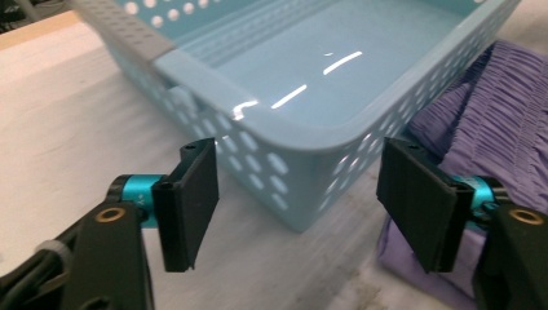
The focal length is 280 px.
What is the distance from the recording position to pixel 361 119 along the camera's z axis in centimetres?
7.6

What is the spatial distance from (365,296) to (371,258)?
18 mm

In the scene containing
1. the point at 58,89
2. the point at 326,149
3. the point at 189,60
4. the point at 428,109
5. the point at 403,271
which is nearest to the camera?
the point at 326,149

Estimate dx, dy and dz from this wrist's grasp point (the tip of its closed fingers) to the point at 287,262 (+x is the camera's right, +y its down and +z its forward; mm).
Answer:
(-3, 49, 22)

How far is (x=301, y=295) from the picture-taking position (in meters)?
0.125

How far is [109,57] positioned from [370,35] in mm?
227

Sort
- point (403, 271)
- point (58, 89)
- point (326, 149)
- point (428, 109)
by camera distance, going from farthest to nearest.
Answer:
point (58, 89) > point (428, 109) > point (403, 271) > point (326, 149)

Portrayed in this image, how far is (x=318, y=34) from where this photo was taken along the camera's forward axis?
0.827ft

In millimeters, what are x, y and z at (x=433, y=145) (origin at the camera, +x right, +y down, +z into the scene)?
(90, -6, 158)

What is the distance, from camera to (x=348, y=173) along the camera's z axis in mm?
125

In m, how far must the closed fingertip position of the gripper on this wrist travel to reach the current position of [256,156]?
0.017

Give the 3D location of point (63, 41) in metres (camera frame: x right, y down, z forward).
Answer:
(-0.187, -0.101, 0.247)

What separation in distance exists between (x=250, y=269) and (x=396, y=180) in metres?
0.078

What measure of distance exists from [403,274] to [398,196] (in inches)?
2.13

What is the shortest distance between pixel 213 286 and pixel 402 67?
20.9cm

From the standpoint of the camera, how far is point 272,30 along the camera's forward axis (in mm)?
255

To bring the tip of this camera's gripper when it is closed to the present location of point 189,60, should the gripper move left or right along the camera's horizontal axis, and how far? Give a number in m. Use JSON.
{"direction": "left", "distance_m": 0.037}

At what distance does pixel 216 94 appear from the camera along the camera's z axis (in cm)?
8.2

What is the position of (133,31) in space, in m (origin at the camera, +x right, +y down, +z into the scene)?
(-0.051, -0.045, 0.101)

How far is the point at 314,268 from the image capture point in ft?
0.432

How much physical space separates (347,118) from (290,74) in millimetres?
60

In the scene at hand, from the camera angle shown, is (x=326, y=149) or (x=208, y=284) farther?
(x=208, y=284)

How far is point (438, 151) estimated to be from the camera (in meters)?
0.155

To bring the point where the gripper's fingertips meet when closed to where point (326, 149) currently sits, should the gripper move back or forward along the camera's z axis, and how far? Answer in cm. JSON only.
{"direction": "back", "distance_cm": 4.1}

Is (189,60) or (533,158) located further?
(533,158)

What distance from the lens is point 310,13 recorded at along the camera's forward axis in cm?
27.4
